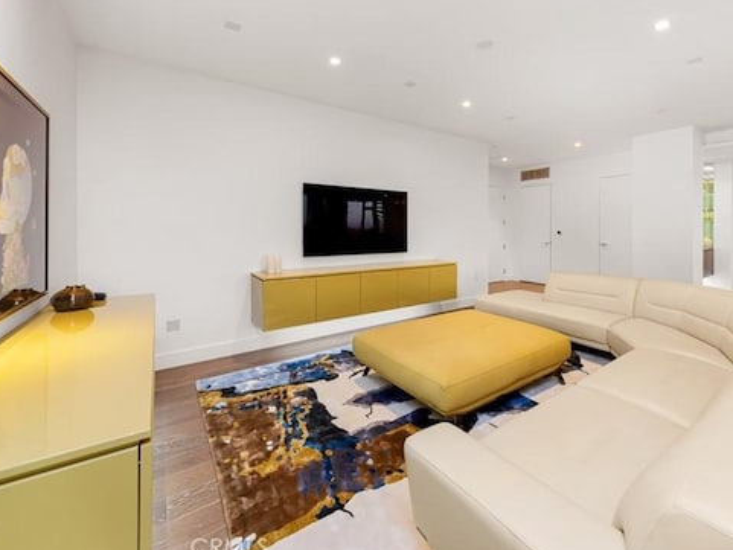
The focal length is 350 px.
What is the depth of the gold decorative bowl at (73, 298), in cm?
195.6
